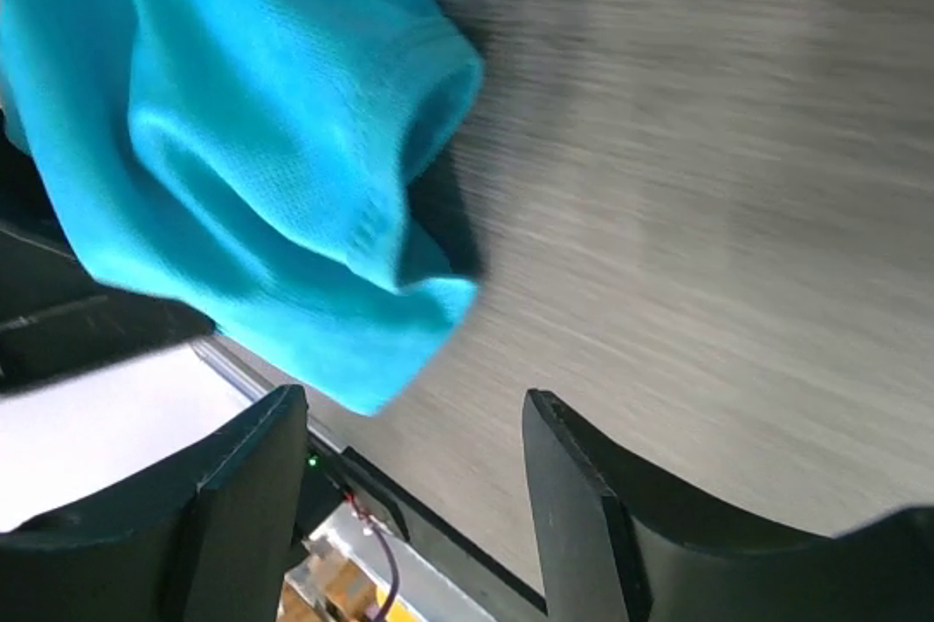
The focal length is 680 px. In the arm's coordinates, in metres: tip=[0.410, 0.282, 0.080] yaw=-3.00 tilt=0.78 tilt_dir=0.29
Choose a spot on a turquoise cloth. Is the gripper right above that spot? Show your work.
Turquoise cloth: at (233, 76)
Spot straight below the gripper: (582, 236)
Error right in the picture: about -0.073 m
Error up in the picture: about 0.035 m
Picture right, in the arm's axes = (cos(yaw), sin(yaw)) = (cos(-3.00), sin(-3.00)) = (-0.990, -0.141)
Picture up, in the arm's axes = (-sin(yaw), cos(yaw)) = (0.141, -0.990)
Move = error right * picture right + error up * picture up = -0.073 * (-0.990, -0.141) + 0.035 * (0.141, -0.990) = (0.077, -0.024) m
Goal = tip + move = (0.410, 0.282) + (0.077, -0.024) = (0.487, 0.258) m
Length of the move = sqrt(0.077^2 + (-0.024)^2) = 0.081 m
Lined up (within 0.02 m)? 0.081 >= 0.02, so no
